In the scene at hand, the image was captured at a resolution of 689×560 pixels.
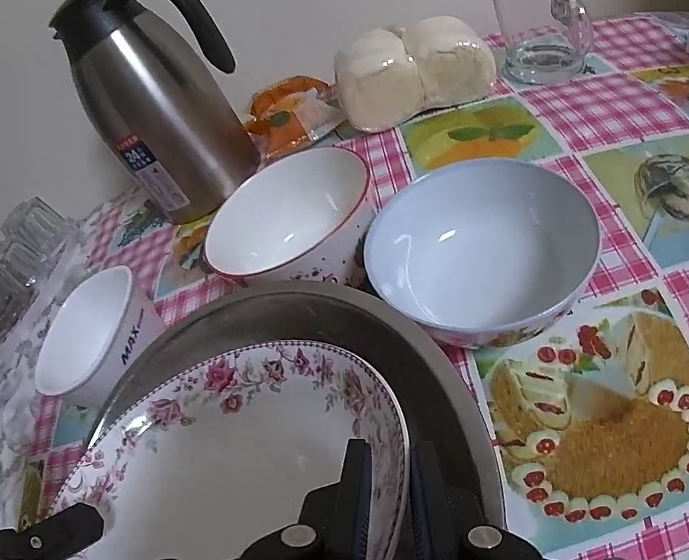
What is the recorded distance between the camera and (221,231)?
0.28m

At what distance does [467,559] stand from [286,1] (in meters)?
0.57

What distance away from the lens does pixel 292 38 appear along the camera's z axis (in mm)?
494

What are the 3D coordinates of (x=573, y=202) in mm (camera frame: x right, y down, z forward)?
(112, -42, 193)

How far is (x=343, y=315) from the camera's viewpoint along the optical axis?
0.19 meters

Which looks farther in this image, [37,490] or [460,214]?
[37,490]

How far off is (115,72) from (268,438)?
0.34 m

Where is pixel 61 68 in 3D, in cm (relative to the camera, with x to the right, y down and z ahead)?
(-40.0, -31.1, 46.7)

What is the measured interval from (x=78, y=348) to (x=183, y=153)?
199mm

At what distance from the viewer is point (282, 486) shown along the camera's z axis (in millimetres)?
164

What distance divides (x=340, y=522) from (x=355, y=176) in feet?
0.73

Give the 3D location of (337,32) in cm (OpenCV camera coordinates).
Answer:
(-1.5, -31.8, 49.2)

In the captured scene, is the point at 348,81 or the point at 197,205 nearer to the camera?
the point at 348,81

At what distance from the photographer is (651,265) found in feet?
0.67

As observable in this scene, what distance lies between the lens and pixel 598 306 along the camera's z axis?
0.20 meters

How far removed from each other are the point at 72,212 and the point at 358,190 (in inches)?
23.08

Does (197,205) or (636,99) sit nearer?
(636,99)

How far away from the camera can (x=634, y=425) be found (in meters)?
0.16

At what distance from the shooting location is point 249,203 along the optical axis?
298mm

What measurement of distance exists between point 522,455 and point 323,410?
9.3 centimetres

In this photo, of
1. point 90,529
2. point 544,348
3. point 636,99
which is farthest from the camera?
point 636,99

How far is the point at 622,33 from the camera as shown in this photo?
383 mm

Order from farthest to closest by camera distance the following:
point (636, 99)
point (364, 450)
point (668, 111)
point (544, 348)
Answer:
1. point (636, 99)
2. point (668, 111)
3. point (544, 348)
4. point (364, 450)
